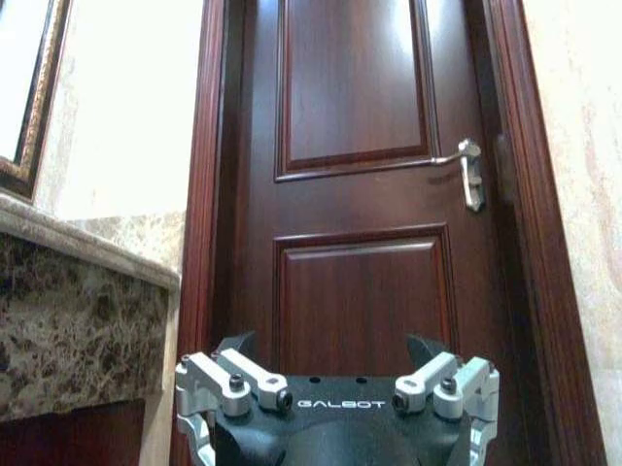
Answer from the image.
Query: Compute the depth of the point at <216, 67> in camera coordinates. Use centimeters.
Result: 91.6
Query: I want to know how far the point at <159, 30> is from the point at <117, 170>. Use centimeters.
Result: 37.5
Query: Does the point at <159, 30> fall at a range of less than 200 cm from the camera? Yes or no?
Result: yes
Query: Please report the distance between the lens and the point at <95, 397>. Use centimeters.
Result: 54.4
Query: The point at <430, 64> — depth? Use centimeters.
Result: 91.5
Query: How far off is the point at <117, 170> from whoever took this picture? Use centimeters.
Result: 90.4
